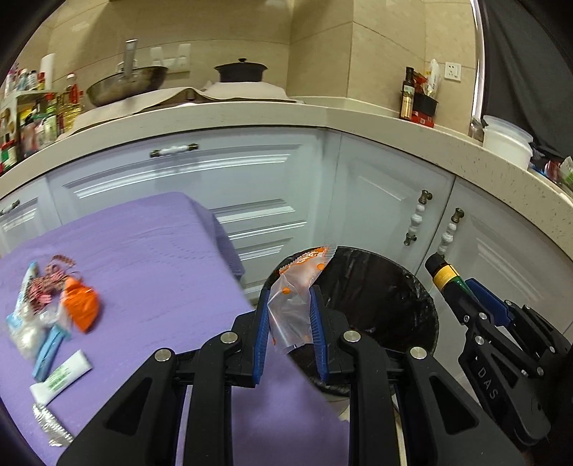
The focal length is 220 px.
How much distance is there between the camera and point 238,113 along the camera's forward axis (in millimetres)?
442

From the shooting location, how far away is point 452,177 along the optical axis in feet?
0.96

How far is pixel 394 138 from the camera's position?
1.190 ft

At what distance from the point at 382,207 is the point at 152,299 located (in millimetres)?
473

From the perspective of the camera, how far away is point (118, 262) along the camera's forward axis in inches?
8.44

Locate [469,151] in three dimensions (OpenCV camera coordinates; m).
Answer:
(0.274, -0.137, 0.230)

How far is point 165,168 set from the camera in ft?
1.49

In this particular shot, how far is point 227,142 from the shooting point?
1.589 ft

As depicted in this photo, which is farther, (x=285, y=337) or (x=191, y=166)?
(x=191, y=166)

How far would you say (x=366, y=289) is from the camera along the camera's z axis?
1.330 feet

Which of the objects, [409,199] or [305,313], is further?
[409,199]

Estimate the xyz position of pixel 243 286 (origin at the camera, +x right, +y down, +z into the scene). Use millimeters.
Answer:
(-170, 168, 788)

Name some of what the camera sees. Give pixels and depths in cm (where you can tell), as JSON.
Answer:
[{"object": "crimped foil packet", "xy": [49, 424]}, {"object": "clear plastic wrapper", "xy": [294, 301]}, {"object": "white tube", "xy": [60, 380]}, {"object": "dark lidded pot", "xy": [240, 72], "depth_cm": 58.1}, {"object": "orange wrapper", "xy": [81, 305]}, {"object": "wok", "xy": [125, 84]}]

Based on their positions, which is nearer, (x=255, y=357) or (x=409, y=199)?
(x=255, y=357)

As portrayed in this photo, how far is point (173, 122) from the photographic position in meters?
0.39

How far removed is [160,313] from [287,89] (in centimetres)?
114.2

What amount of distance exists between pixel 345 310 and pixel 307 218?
394 millimetres

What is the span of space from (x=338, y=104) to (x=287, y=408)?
79.2cm
